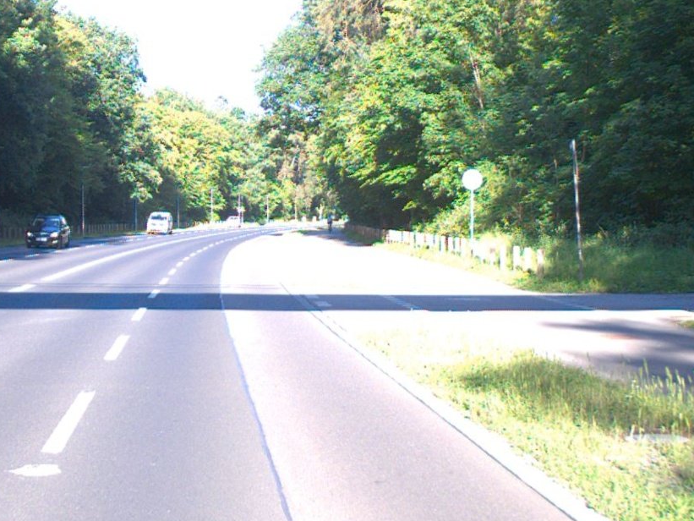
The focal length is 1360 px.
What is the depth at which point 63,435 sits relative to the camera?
9.67 meters

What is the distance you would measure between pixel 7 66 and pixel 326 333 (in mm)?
48461

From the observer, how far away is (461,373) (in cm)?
1385

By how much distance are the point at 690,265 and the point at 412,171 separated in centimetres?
3163

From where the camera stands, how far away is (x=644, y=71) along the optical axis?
123ft

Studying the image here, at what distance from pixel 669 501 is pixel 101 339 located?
10559 mm

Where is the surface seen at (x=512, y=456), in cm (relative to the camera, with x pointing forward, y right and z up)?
(943, 111, -126)

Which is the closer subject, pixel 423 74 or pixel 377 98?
pixel 423 74

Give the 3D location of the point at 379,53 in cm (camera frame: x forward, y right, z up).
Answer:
(6427, 150, 925)

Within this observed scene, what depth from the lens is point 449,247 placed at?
49.0 meters

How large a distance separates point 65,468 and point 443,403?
4556 mm

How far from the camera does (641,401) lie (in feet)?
37.2

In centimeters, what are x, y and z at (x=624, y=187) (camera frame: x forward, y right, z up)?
(4128, 815, 208)

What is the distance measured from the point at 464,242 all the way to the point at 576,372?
3135cm

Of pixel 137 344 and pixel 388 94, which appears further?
pixel 388 94

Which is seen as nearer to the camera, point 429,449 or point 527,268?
point 429,449

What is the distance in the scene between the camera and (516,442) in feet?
33.0

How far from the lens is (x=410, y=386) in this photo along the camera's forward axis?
13208mm

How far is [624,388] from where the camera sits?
40.7ft

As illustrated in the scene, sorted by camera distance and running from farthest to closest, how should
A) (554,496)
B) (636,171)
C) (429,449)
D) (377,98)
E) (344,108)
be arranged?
(344,108) > (377,98) > (636,171) > (429,449) > (554,496)

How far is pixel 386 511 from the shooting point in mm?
7499

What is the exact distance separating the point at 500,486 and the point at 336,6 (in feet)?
216

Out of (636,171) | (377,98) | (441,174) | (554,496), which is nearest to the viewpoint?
(554,496)
